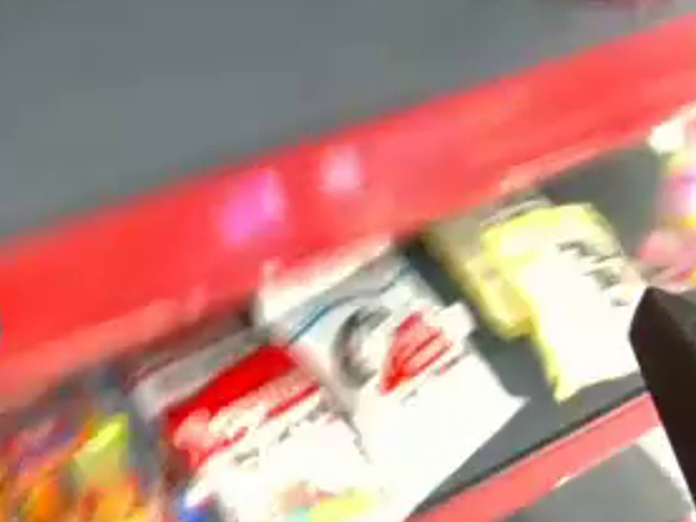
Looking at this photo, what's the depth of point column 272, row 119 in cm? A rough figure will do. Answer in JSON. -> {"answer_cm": 26}
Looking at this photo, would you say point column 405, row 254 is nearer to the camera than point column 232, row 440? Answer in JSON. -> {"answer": false}
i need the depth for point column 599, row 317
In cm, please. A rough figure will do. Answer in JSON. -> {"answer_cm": 75}
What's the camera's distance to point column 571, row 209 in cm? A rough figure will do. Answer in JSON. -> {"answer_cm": 84}
